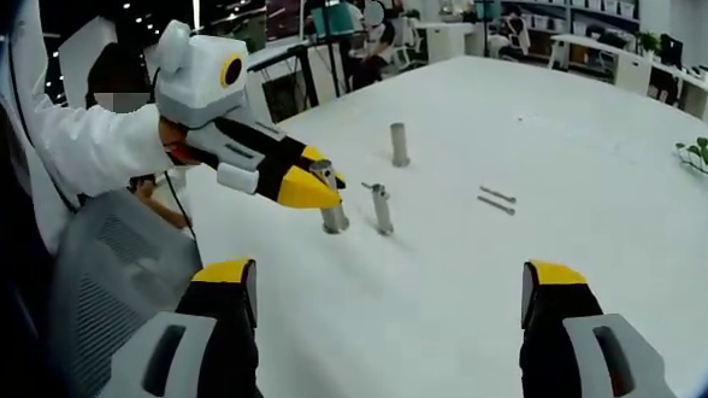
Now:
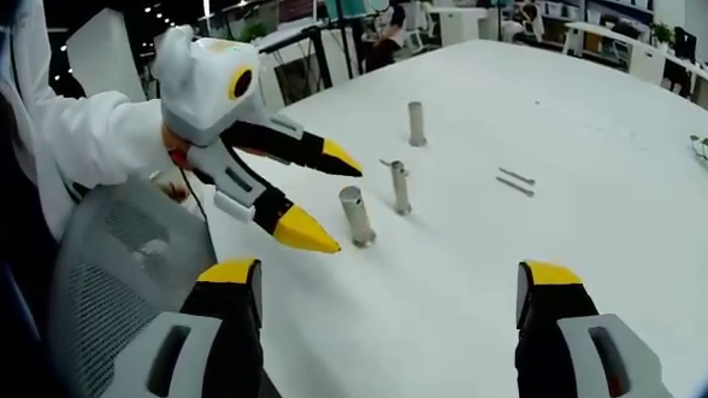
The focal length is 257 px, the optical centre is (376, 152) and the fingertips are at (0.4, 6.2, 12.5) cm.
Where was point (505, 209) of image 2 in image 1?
[486, 228]
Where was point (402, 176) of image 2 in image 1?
[383, 199]
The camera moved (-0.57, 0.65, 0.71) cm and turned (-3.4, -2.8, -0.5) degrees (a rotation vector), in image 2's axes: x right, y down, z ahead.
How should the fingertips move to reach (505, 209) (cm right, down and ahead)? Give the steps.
In image 1: (486, 228)
Lens distortion: too large to triangulate
Estimated depth ≈ 24.7 cm
Right of the camera ≈ 13.8 cm
Down from the camera ≈ 6.2 cm
Offset = (right, down, depth) − fingertips = (13.8, 6.2, 24.7) − (0.4, 6.2, 12.5) = (13.4, 0.0, 12.2) cm
Would the fingertips close on that exact spot? no
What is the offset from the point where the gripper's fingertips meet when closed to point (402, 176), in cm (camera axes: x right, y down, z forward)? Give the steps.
In image 1: (383, 199)
Lens distortion: small
Corrected for the turn = (383, 199) rotated by (3.4, 2.8, 0.5) degrees = (395, 184)
Shift in y = 184 − 176 = 8 px, too small to triangulate
Estimated depth ≈ 24.2 cm
Right of the camera = (x − centre x) × depth / focal length = (402 − 376) × 24.2 / 257 = 2.4 cm
Down from the camera = (y − centre y) × depth / focal length = (176 − 152) × 24.2 / 257 = 2.3 cm
Offset = (right, down, depth) − fingertips = (2.4, 2.3, 24.2) − (0.4, 6.2, 12.5) = (2.0, -3.9, 11.7) cm
Would the fingertips close on that exact spot? no
